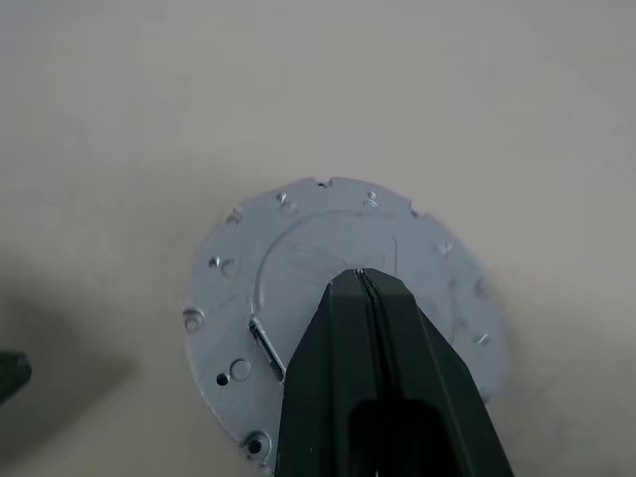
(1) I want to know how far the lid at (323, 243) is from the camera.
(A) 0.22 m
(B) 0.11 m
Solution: (B) 0.11 m
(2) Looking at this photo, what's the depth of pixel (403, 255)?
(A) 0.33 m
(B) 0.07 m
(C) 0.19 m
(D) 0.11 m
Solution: (D) 0.11 m
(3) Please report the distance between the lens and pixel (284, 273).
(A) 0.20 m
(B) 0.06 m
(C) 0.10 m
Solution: (C) 0.10 m
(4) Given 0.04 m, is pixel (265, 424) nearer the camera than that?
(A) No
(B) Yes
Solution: (A) No
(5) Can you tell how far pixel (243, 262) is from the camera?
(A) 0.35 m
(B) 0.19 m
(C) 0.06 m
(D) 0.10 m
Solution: (D) 0.10 m
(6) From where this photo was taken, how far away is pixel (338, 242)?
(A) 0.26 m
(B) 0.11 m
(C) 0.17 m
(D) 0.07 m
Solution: (B) 0.11 m
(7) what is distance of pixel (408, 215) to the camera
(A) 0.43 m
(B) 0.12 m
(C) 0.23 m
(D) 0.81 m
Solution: (B) 0.12 m
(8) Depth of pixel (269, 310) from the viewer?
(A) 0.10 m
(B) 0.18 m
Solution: (A) 0.10 m
